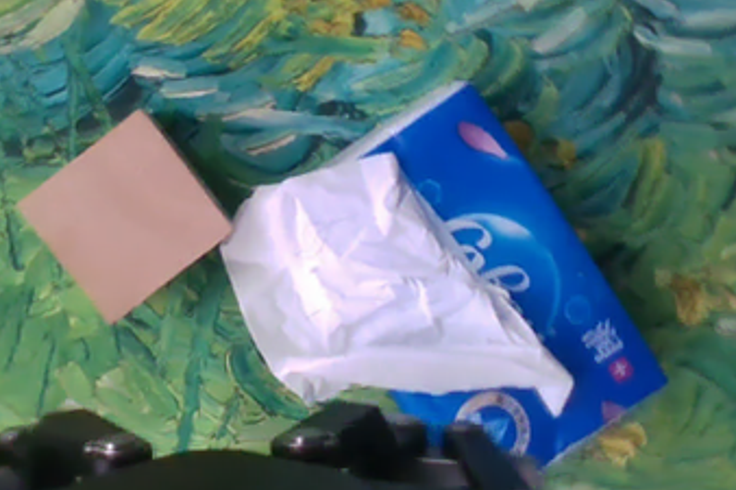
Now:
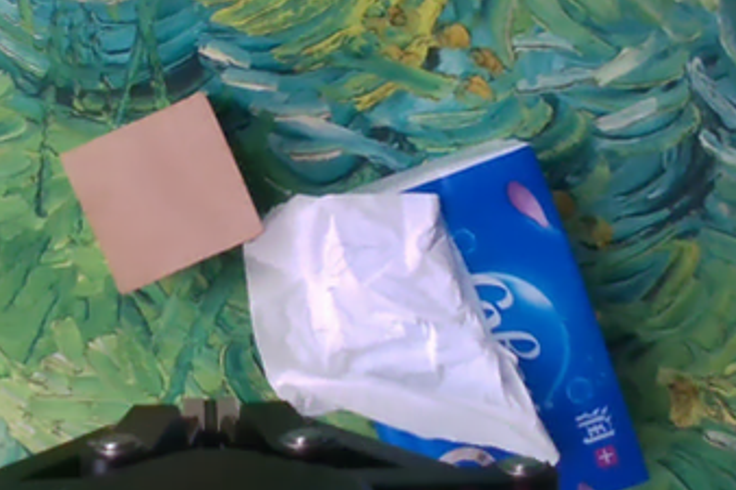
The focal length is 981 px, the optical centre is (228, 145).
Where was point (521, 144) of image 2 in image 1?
[462, 85]
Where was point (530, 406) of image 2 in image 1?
[533, 337]
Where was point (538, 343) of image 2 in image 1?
[527, 273]
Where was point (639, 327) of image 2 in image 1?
[625, 235]
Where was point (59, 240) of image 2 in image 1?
[43, 289]
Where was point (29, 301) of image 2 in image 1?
[27, 355]
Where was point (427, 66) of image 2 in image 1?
[356, 32]
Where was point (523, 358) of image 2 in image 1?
[515, 291]
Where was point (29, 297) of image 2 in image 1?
[26, 351]
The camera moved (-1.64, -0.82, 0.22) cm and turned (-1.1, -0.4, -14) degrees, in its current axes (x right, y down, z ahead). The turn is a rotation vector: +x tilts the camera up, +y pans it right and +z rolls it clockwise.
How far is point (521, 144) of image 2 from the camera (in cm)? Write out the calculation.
In image 1: (462, 85)
Lens distortion: small
Corrected for the turn = (462, 85) rotated by (1.1, 0.4, 14) degrees = (479, 126)
Disparity in x = 479 - 521 = -42 px
Pixels from centre = 479 - 228 = 251 px
Depth = (focal length × move right - pixels from centre × move ahead) / disparity = (981 × (-1.64) - 251 × 0.22) / (-42) = (-1608.84 - 55.22) / (-42) = -1664.06 / (-42) = 39.6 cm
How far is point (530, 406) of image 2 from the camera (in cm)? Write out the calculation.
In image 1: (533, 337)
Lens distortion: small
Corrected for the turn = (533, 337) rotated by (1.1, 0.4, 14) degrees = (486, 387)
Disparity in x = 486 - 530 = -44 px
Pixels from centre = 486 - 228 = 258 px
Depth = (focal length × move right - pixels from centre × move ahead) / disparity = (981 × (-1.64) - 258 × 0.22) / (-44) = (-1608.84 - 56.76) / (-44) = -1665.6 / (-44) = 37.9 cm
